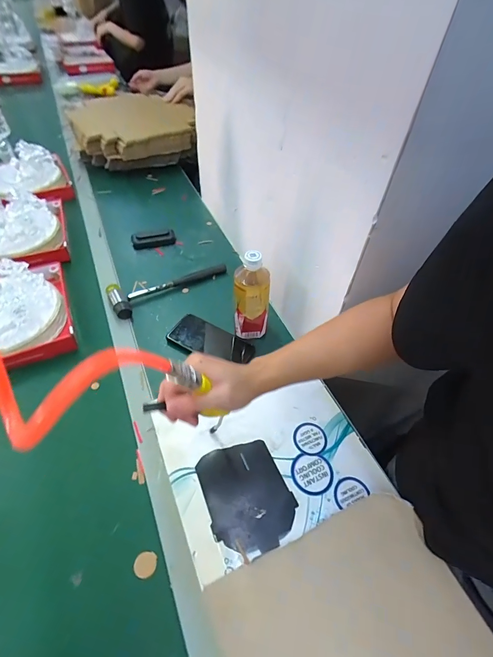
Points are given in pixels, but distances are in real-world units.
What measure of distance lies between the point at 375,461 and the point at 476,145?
446mm

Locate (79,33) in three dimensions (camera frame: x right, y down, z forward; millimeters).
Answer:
(-1037, -1836, 2079)

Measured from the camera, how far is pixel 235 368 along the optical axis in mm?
403

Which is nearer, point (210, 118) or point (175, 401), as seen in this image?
point (175, 401)

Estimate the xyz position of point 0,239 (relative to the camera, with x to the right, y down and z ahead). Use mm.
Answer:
(-552, -200, 750)

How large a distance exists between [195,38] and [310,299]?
0.636 meters

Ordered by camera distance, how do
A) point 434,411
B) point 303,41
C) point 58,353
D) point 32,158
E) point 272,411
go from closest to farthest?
point 303,41 < point 434,411 < point 272,411 < point 58,353 < point 32,158

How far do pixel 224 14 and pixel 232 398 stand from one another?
2.382 ft

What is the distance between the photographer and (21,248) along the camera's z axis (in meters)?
0.775

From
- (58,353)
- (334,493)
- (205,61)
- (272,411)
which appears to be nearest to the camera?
(334,493)

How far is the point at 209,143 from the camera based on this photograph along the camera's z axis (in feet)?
2.704

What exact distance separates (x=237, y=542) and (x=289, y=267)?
0.468 metres

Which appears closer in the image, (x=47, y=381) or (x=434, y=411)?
(x=434, y=411)

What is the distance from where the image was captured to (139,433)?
54.5cm

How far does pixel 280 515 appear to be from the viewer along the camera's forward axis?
0.481m

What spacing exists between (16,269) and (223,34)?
63.3 cm

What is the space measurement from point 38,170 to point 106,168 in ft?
0.654

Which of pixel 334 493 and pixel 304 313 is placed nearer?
pixel 334 493

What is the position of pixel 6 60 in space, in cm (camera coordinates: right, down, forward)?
(-113.7, -126.6, 157.9)

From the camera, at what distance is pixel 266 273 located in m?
0.592

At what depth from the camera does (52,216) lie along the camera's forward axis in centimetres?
85.1

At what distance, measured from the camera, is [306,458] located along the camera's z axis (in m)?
0.535

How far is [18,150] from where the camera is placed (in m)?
0.945
